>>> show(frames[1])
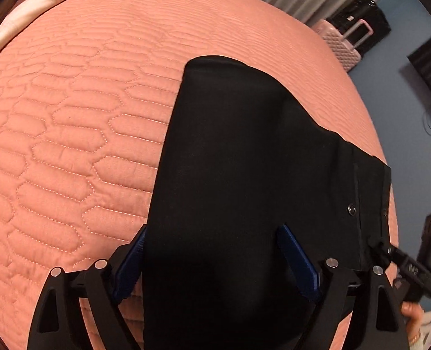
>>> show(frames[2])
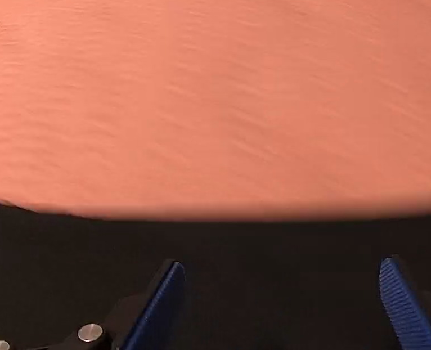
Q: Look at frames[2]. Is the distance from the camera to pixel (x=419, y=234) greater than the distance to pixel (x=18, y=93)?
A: No
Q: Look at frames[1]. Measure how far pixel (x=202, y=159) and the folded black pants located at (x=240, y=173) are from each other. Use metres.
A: That's roughly 0.029 m.
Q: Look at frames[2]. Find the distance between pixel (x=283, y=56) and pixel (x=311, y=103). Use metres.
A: I'd say 0.064 m.
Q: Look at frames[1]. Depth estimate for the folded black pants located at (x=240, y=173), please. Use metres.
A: The folded black pants located at (x=240, y=173) sits about 0.126 m away.
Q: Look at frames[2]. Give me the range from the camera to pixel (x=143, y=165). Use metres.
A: I'd estimate 0.264 m.
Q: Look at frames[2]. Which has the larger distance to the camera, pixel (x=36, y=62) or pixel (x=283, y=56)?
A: Pixel (x=36, y=62) is the more distant one.
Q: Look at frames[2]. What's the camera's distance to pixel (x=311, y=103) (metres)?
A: Close to 0.264 m.
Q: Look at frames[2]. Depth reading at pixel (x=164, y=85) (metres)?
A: The depth is 0.309 m.
